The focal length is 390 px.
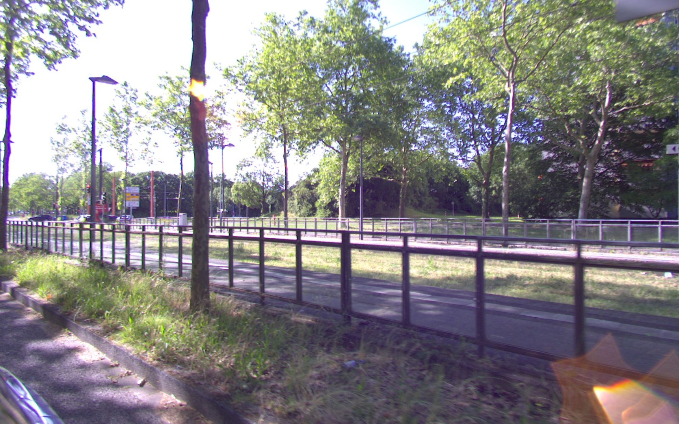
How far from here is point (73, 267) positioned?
27.6ft

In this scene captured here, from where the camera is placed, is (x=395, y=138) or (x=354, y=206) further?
(x=354, y=206)

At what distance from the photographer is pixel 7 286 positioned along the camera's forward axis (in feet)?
24.8

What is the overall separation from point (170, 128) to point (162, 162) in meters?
11.9

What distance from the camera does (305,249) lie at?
15.9 m

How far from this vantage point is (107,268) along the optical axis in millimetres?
8432

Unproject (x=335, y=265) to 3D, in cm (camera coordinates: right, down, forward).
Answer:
(-10, 140, 1075)

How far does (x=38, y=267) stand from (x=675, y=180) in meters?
35.6

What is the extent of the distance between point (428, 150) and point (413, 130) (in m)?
2.55

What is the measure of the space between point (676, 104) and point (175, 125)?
3238cm

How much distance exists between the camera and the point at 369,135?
3024 cm

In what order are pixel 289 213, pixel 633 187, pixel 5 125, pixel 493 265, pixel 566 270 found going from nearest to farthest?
1. pixel 566 270
2. pixel 493 265
3. pixel 5 125
4. pixel 633 187
5. pixel 289 213

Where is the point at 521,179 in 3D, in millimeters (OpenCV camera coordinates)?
(29396, -5083, 62899)

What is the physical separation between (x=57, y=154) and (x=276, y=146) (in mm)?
32166

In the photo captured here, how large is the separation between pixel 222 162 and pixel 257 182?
37025 mm

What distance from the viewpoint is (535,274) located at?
8869 mm

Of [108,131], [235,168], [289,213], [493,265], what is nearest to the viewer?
[493,265]

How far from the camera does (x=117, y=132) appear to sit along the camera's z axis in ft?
117

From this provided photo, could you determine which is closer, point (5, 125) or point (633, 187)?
point (5, 125)

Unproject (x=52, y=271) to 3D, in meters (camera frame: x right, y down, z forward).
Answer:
(-5.99, 1.22, 8.31)

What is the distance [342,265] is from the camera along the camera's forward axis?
1081 centimetres

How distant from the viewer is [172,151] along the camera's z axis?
2572 cm

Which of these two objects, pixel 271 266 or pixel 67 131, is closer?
pixel 271 266
